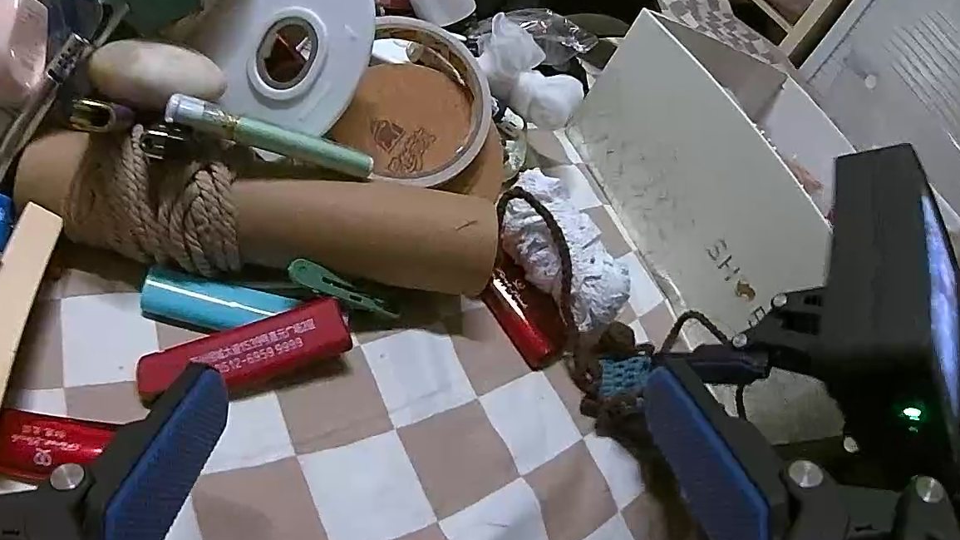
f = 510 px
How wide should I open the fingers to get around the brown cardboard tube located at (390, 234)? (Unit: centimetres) ~4 cm
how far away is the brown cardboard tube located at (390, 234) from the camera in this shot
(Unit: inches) ~7 in
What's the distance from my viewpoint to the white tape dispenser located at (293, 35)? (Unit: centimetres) ~19 cm
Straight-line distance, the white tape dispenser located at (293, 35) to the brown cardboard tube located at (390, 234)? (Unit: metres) ~0.09 m
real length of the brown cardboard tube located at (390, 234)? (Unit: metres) ~0.10 m
